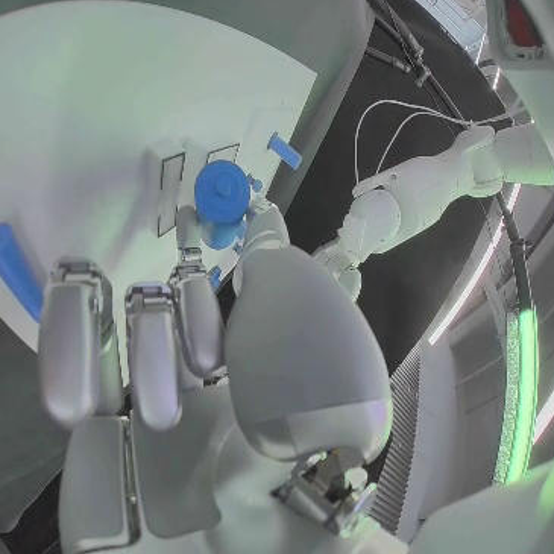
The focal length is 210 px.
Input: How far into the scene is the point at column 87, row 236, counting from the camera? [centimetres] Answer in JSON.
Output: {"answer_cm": 8.0}
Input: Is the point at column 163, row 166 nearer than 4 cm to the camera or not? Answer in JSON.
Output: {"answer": false}
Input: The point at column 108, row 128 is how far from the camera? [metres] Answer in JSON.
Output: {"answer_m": 0.062}
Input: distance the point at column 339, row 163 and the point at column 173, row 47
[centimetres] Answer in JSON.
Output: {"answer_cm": 71.2}
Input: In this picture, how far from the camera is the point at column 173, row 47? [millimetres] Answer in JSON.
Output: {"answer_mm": 67}
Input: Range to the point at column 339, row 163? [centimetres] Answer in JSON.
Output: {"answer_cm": 68.1}
